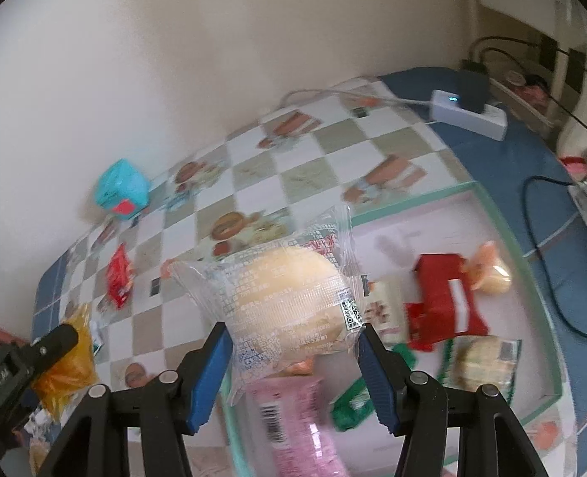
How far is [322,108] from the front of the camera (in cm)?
38.0

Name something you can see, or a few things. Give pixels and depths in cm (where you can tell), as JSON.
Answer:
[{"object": "clear-wrapped bun", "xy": [286, 303]}, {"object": "red packet", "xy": [445, 299], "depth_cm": 16.7}, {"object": "teal-rimmed tray", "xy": [512, 249], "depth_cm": 17.8}, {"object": "green packet", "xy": [353, 404], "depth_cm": 14.3}, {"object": "pink packet", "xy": [303, 429], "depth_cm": 15.2}]

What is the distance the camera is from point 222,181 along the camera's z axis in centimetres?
37.7

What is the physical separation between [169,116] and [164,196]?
0.477ft

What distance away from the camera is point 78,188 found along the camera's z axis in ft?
1.33

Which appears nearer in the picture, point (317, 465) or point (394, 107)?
point (317, 465)

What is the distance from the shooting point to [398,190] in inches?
10.72

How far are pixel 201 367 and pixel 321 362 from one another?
15.9cm

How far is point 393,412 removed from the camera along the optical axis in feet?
0.19

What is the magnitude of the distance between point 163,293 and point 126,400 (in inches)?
11.04

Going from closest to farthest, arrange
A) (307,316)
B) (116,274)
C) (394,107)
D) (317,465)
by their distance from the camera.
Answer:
1. (307,316)
2. (317,465)
3. (116,274)
4. (394,107)

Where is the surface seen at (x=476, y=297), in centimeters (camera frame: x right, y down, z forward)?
(16.9, 5.1, 18.9)

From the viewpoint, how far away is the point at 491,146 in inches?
10.25

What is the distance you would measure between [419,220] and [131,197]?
17.68 inches

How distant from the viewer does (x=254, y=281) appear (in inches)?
4.75

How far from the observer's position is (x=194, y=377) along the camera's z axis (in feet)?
0.23

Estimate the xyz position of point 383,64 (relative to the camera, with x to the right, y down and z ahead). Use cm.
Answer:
(17.0, -33.4, 38.8)
